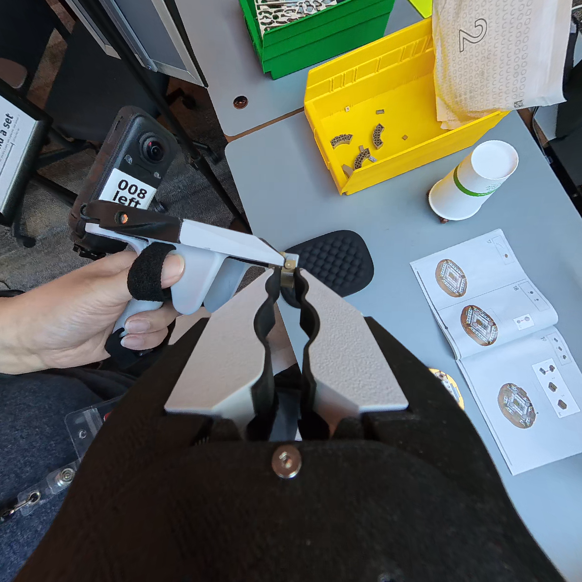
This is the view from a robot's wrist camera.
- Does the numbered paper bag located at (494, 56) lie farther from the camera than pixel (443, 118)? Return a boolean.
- false
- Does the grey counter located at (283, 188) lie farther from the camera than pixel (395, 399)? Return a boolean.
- true
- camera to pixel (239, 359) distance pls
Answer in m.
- Estimated at 0.08 metres.
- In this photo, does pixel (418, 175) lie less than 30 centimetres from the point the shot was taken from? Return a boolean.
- false
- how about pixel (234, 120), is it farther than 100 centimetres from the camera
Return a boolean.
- false
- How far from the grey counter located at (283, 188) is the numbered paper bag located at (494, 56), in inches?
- Best guess: 15 inches.
